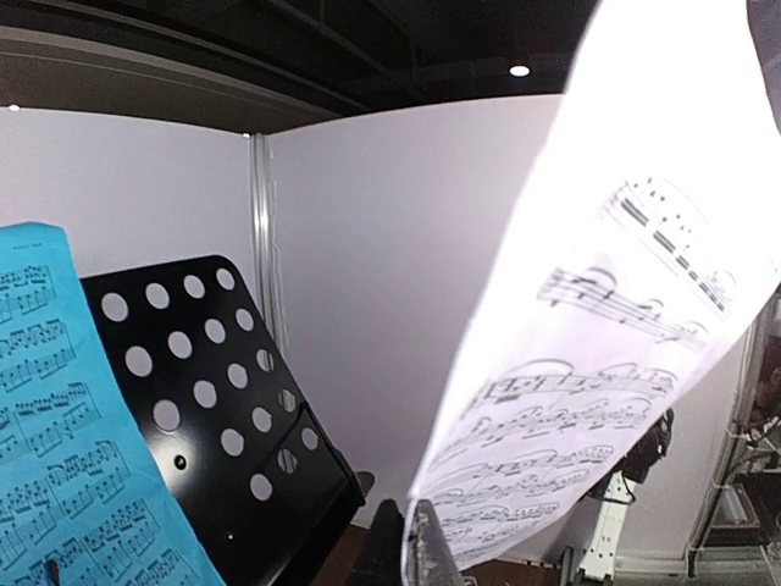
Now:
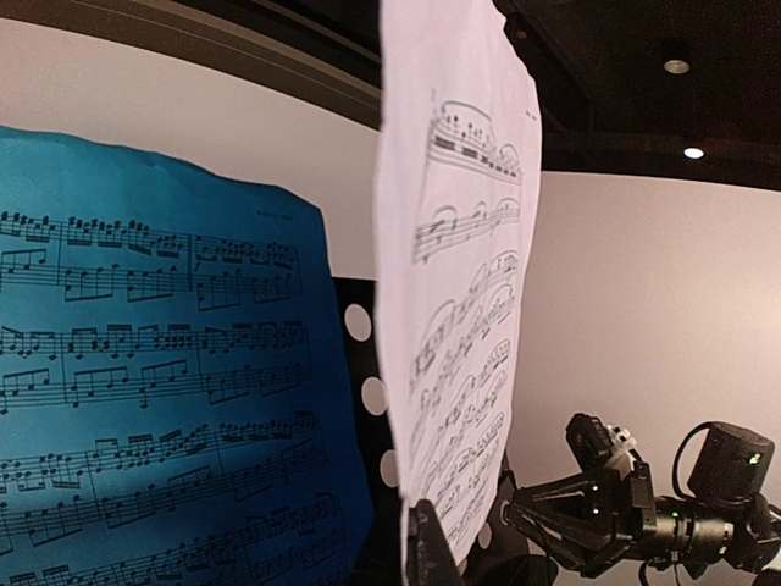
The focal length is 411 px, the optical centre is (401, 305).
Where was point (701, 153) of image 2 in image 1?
[526, 69]
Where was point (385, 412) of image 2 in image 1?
[148, 372]
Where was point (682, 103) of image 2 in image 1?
[502, 25]
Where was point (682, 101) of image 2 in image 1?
[502, 24]
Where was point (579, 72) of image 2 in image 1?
[394, 13]
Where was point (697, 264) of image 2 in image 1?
[491, 176]
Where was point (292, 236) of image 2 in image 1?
[42, 257]
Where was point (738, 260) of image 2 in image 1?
[531, 164]
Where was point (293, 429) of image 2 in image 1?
[67, 398]
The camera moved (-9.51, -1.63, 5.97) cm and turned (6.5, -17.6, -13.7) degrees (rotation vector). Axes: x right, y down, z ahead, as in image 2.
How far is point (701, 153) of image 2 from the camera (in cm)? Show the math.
In image 1: (526, 69)
Lens distortion: too large to triangulate
Depth by eye ≈ 249.0 cm
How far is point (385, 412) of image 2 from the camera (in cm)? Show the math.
In image 1: (148, 372)
Lens distortion: too large to triangulate
Depth by eye ≈ 22.6 cm
